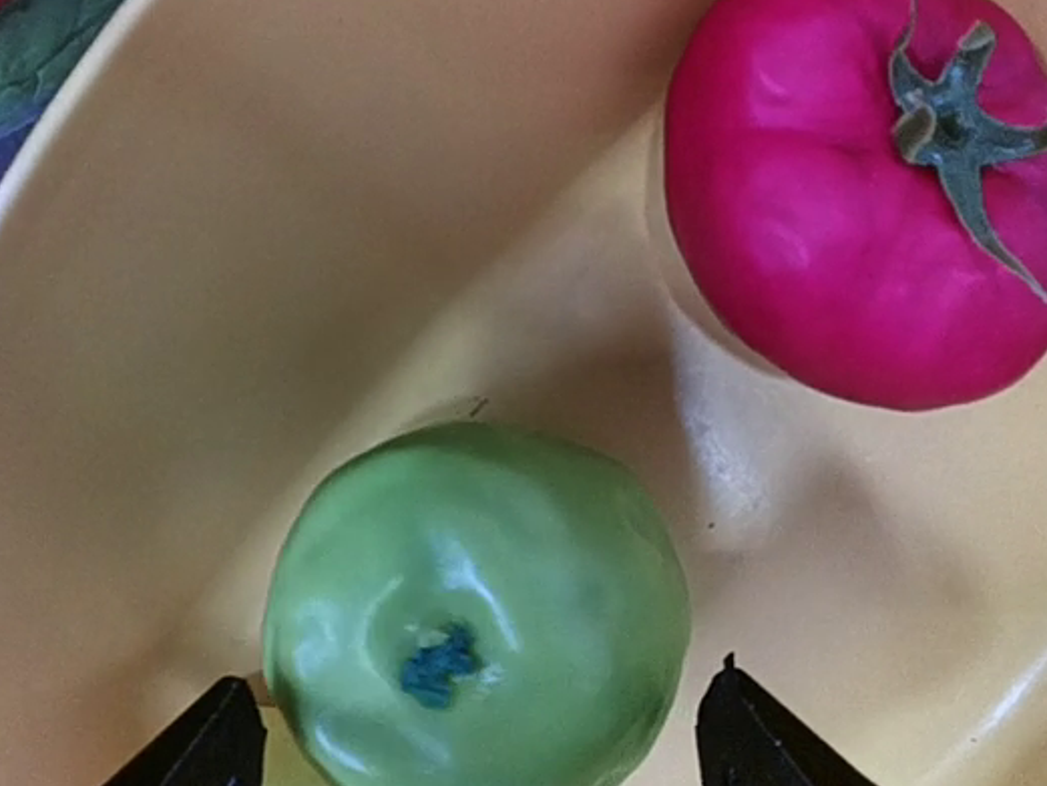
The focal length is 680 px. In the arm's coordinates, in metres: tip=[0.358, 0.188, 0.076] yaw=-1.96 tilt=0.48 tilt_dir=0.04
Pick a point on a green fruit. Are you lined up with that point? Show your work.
Green fruit: pixel (475, 622)
Spot straight below the gripper: (481, 716)
Error right in the picture ~ 0.000 m
Error up in the picture ~ 0.018 m
Picture right, in the arm's axes = (cos(yaw), sin(yaw)) = (cos(-1.96), sin(-1.96)) = (-0.379, -0.925)
Picture up, in the arm's axes = (-sin(yaw), cos(yaw)) = (0.925, -0.379)
Move = error right * picture right + error up * picture up = 0.000 * (-0.379, -0.925) + 0.018 * (0.925, -0.379) = (0.017, -0.007) m
Target = tip + move = (0.358, 0.188) + (0.017, -0.007) = (0.375, 0.181) m
Length of the move = sqrt(0.017**2 + (-0.007)**2) = 0.018 m
Lined up (within 0.02 m)? 0.018 < 0.02, so yes
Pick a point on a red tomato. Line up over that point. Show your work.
Red tomato: pixel (883, 165)
Spot straight below the gripper: (481, 716)
Error right in the picture ~ 0.058 m
Error up in the picture ~ 0.078 m
Picture right, in the arm's axes = (cos(yaw), sin(yaw)) = (cos(-1.96), sin(-1.96)) = (-0.379, -0.925)
Picture up, in the arm's axes = (-sin(yaw), cos(yaw)) = (0.925, -0.379)
Move = error right * picture right + error up * picture up = 0.058 * (-0.379, -0.925) + 0.078 * (0.925, -0.379) = (0.050, -0.083) m
Target = tip + move = (0.358, 0.188) + (0.050, -0.083) = (0.408, 0.105) m
Length of the move = sqrt(0.050**2 + (-0.083)**2) = 0.097 m
Lined up before moving (within 0.02 m)? 0.097 >= 0.02, so no
